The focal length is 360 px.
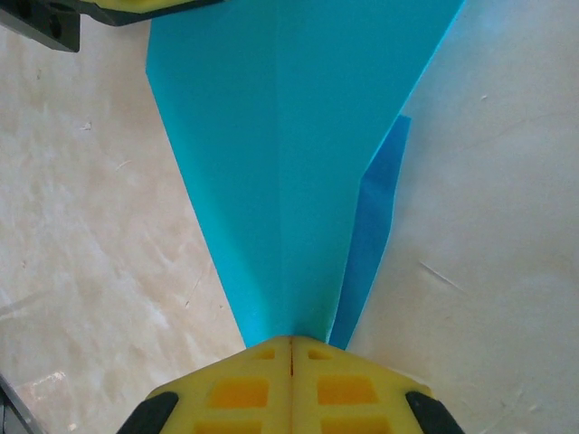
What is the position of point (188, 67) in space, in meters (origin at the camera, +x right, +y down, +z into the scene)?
(-0.033, -0.050, 0.116)

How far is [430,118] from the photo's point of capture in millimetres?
76

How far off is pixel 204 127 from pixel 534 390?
10.8 centimetres

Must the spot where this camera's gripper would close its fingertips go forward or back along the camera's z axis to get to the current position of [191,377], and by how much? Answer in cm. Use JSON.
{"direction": "back", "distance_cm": 2.3}

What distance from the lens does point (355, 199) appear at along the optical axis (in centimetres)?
8.7

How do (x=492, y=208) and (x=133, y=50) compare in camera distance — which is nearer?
(x=492, y=208)

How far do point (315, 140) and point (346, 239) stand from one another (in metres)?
0.03

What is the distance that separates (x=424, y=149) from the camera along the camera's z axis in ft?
0.26

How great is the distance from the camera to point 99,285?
6.29 inches

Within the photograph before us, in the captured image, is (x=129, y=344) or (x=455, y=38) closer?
(x=455, y=38)

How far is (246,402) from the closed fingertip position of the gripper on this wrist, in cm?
2.4

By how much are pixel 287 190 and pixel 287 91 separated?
0.03 m

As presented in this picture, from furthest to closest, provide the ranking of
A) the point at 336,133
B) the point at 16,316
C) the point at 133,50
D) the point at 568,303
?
1. the point at 16,316
2. the point at 133,50
3. the point at 336,133
4. the point at 568,303

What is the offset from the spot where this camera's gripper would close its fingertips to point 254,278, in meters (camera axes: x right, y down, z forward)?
(-0.011, -0.018, 0.013)

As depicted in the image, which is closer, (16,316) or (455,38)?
(455,38)

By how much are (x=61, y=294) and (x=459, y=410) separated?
187 millimetres

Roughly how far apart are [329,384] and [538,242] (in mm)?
49

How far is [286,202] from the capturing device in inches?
3.89

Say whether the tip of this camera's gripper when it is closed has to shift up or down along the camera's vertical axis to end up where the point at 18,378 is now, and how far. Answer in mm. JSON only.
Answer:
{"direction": "down", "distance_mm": 65}

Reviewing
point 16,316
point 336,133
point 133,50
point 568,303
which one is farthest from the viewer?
point 16,316

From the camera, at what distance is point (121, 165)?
0.14 m

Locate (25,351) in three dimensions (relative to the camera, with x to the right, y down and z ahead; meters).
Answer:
(-0.161, 0.079, 0.214)

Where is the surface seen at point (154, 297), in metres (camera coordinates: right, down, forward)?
(-0.052, 0.030, 0.137)

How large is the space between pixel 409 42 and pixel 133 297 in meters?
0.13

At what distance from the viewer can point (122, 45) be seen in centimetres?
13.9

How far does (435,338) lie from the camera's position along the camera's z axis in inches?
3.10

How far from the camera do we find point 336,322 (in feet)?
0.30
